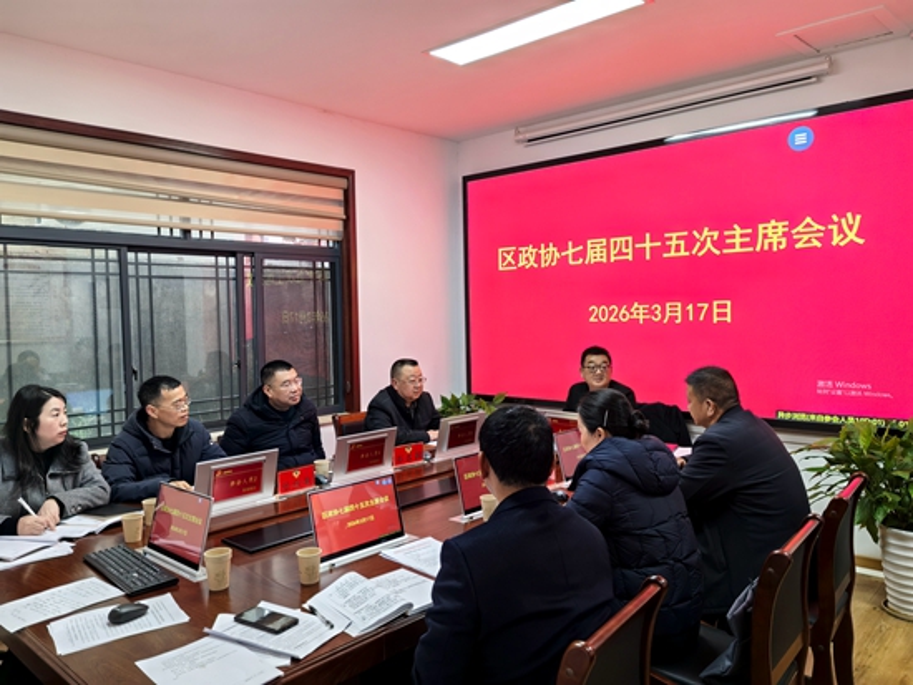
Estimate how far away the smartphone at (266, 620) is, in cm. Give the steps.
Edge pixels: (239, 613), (290, 627)
Actual size across the view ≈ 13.4 cm
Size in pixels = √((290 − 239)² + (627 − 613)²) = 53 px
Focal length ≈ 710 px
Distance = focal length × actual size / size in pixels = 710 × 13.4 / 53 = 179.5 cm
